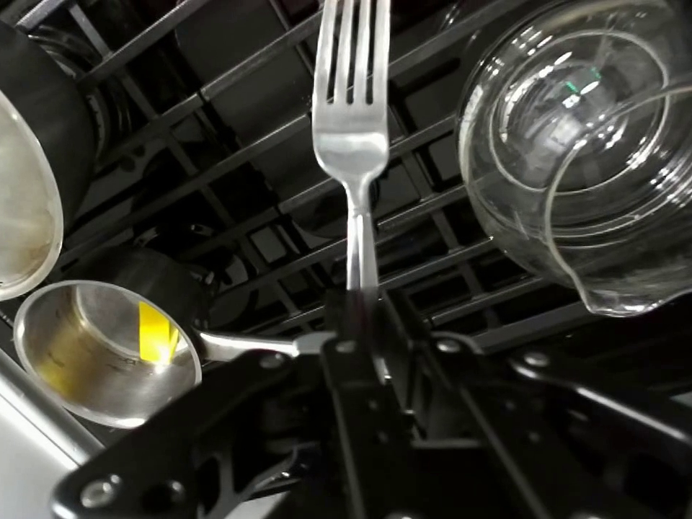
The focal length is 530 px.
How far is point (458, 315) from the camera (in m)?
0.455
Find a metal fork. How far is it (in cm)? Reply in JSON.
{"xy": [350, 116], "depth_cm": 18.0}
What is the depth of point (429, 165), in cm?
38.6
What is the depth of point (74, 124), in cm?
35.5
